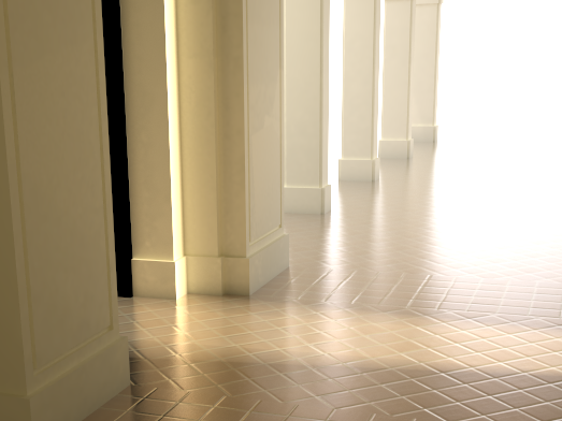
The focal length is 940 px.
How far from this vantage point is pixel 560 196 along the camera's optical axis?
1700cm

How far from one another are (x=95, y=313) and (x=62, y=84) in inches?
68.9

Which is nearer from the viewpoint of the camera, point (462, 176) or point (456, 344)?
point (456, 344)

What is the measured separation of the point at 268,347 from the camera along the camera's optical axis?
8634 mm

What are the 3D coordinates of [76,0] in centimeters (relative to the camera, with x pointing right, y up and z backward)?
(-145, 148, -677)

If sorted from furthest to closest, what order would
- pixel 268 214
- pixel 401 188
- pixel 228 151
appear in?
pixel 401 188 → pixel 268 214 → pixel 228 151

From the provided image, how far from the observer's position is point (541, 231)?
45.6ft

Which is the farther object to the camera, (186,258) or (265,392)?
(186,258)

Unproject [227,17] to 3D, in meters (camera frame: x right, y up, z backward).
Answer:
(-0.57, 1.99, -10.09)

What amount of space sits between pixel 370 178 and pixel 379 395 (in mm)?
11970

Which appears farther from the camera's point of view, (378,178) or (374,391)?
(378,178)

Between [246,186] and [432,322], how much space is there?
2.51 meters

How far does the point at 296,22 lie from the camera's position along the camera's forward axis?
15.2 meters

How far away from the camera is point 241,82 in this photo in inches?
400

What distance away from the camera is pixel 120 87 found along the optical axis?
10.0 metres

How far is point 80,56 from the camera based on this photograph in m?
6.82

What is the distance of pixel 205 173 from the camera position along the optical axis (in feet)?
33.9

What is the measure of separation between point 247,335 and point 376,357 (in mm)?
1331

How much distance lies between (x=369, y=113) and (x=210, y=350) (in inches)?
439

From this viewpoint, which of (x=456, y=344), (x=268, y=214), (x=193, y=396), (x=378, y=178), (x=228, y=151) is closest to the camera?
(x=193, y=396)

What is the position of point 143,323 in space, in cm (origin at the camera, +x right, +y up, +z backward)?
(-139, -114, -941)

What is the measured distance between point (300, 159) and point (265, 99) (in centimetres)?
472

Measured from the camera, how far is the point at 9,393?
20.6ft
